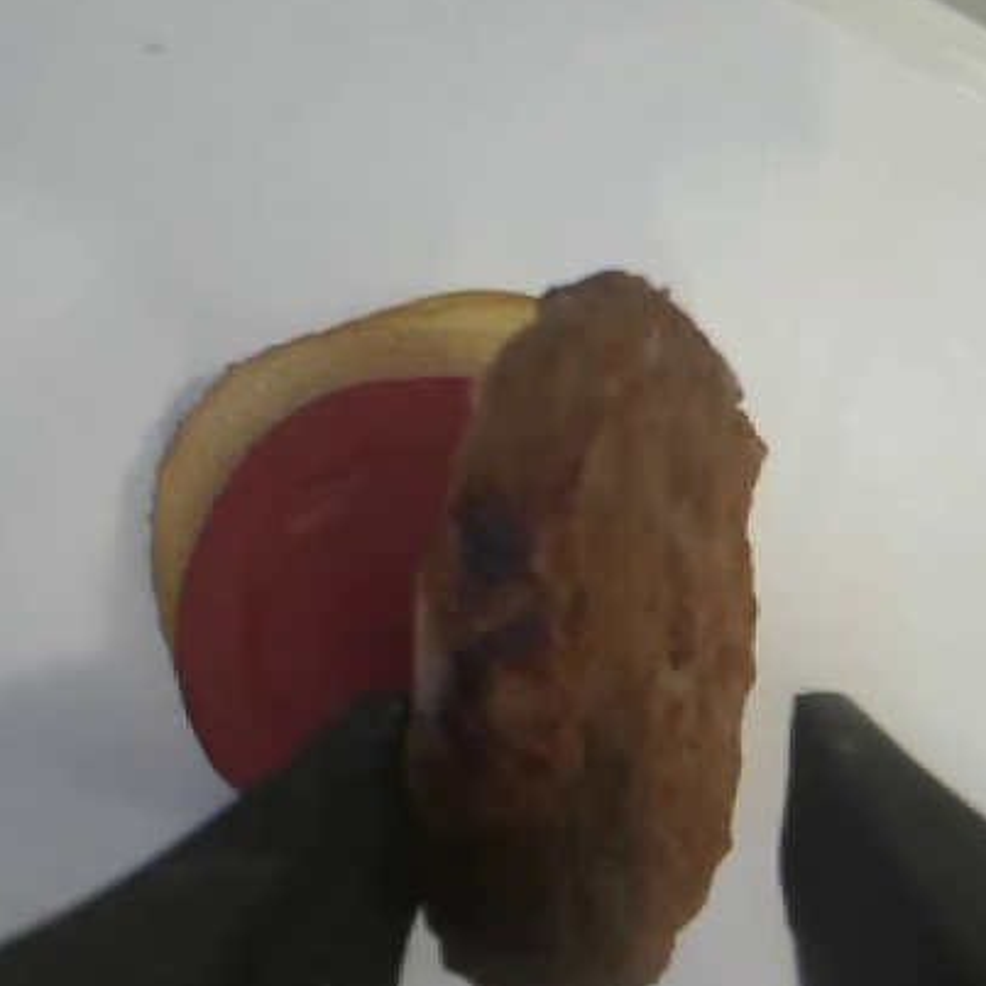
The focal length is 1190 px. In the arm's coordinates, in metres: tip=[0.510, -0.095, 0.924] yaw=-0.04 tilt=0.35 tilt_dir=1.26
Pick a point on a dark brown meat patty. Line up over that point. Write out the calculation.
Dark brown meat patty: at (590, 647)
Spot straight below the gripper: (606, 780)
Offset right in the image ≈ -0.004 m
Offset up in the image ≈ 0.015 m
Image right, in the arm's axes = (cos(yaw), sin(yaw)) = (cos(-0.04), sin(-0.04)) = (0.999, -0.040)
Image up, in the arm's axes = (-sin(yaw), cos(yaw)) = (0.040, 0.999)
Move = offset right × image right + offset up × image up = -0.004 × (0.999, -0.040) + 0.015 × (0.040, 0.999) = (-0.003, 0.015) m
Target = tip + move = (0.510, -0.095) + (-0.003, 0.015) = (0.507, -0.080) m
Length of the move = √((-0.003)² + 0.015²) = 0.015 m
Lined up before the move (within 0.02 m)? 0.015 < 0.02, so yes
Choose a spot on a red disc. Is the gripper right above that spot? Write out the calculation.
Red disc: at (311, 598)
Spot straight below the gripper: (606, 780)
Offset right in the image ≈ -0.039 m
Offset up in the image ≈ 0.012 m
Image right, in the arm's axes = (cos(yaw), sin(yaw)) = (cos(-0.04), sin(-0.04)) = (0.999, -0.040)
Image up, in the arm's axes = (-sin(yaw), cos(yaw)) = (0.040, 0.999)
Move = offset right × image right + offset up × image up = -0.039 × (0.999, -0.040) + 0.012 × (0.040, 0.999) = (-0.038, 0.014) m
Target = tip + move = (0.510, -0.095) + (-0.038, 0.014) = (0.472, -0.081) m
Length of the move = √((-0.038)² + 0.014²) = 0.040 m
Lined up (within 0.02 m)? 0.040 ≥ 0.02, so no
